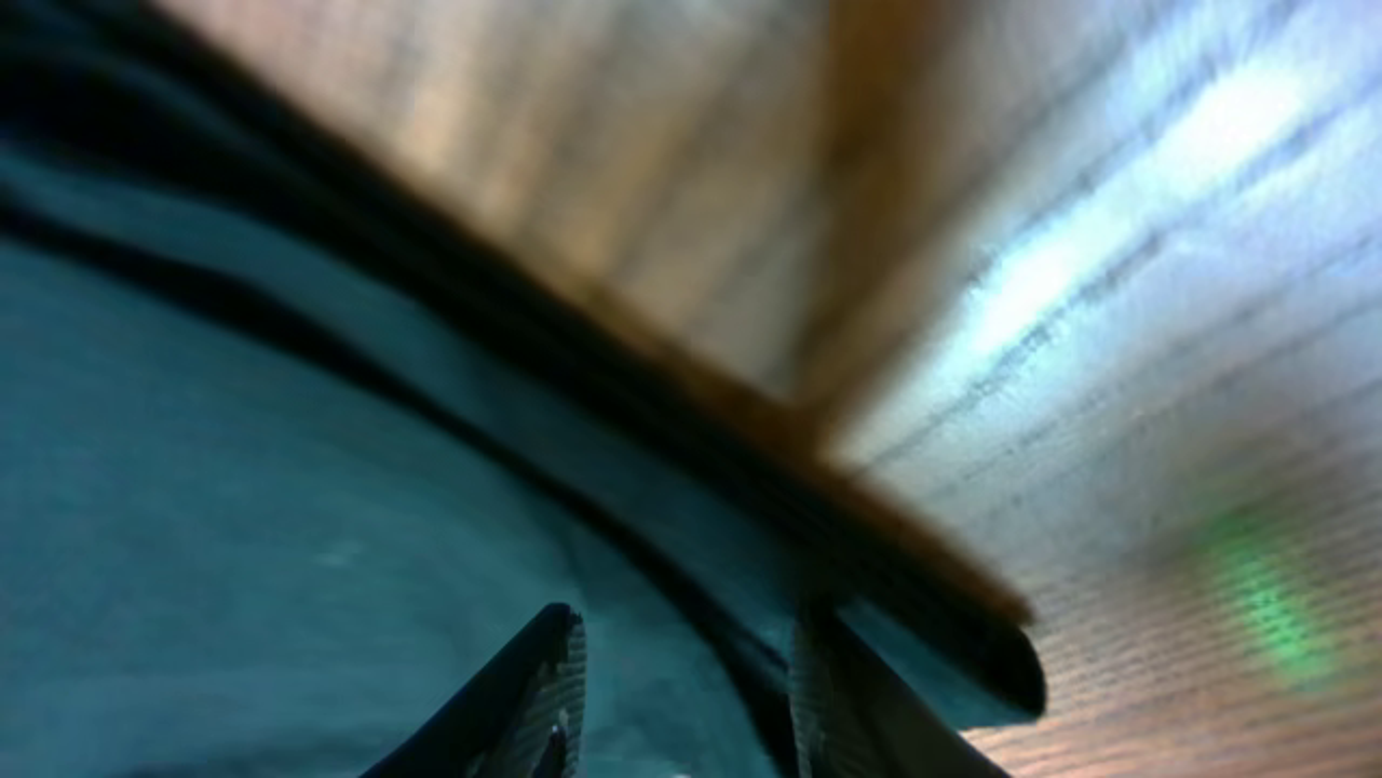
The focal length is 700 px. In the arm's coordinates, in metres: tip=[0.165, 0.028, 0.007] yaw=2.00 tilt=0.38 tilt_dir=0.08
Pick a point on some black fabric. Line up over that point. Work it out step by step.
Black fabric: at (342, 457)
Where the gripper would land: (694, 569)
Gap right in the picture: about -0.051 m
Gap up in the picture: about 0.016 m
Picture right, in the arm's axes = (cos(yaw), sin(yaw)) = (cos(2.00), sin(2.00)) = (-0.416, 0.909)
Picture up, in the arm's axes = (-sin(yaw), cos(yaw)) = (-0.909, -0.416)
Move = gap right * picture right + gap up * picture up = -0.051 * (-0.416, 0.909) + 0.016 * (-0.909, -0.416) = (0.007, -0.053) m
Goal = tip + move = (0.165, 0.028) + (0.007, -0.053) = (0.172, -0.025) m
Length of the move = sqrt(0.007^2 + (-0.053)^2) = 0.053 m
Lined up before moving (within 0.02 m)? 0.053 >= 0.02, so no
